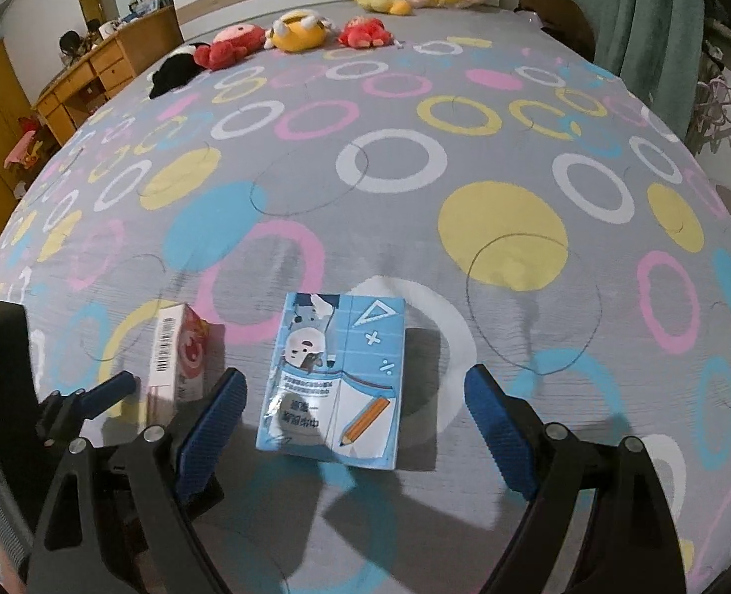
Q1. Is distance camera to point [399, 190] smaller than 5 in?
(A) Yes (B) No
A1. B

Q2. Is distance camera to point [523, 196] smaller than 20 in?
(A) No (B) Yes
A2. B

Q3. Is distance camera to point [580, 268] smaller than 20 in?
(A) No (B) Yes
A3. B

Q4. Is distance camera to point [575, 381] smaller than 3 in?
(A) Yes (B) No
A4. B

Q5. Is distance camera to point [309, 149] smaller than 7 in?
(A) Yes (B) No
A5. B

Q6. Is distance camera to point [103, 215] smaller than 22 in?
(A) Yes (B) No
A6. A

